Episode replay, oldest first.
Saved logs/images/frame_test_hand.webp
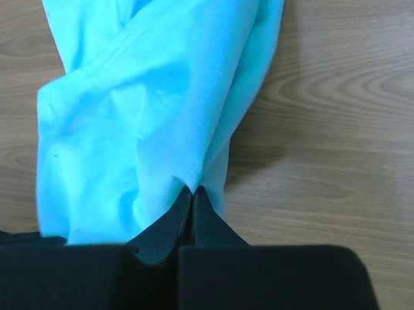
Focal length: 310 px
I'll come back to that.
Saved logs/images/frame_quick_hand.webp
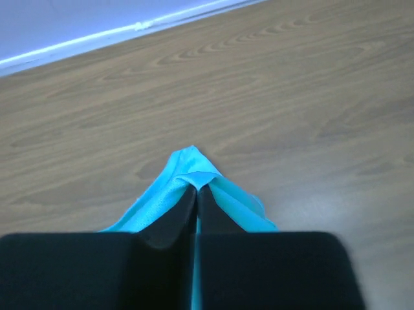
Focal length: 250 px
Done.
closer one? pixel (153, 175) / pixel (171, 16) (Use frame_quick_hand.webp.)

Looking at pixel (153, 175) and pixel (171, 16), what sits nearer the lens is pixel (153, 175).

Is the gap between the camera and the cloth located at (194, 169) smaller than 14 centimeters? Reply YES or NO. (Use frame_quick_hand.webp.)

NO.

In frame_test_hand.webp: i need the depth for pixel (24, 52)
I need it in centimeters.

The range from the camera to pixel (24, 52) is 34.1 centimeters.

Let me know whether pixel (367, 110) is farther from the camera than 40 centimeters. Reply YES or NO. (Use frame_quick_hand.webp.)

NO.

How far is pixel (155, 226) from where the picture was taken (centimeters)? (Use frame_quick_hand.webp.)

Seen from the camera, pixel (155, 226) lies at a depth of 8.6 centimeters.

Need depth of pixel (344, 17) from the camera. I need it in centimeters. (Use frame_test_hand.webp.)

In camera coordinates, pixel (344, 17) has a depth of 20.0 centimeters.

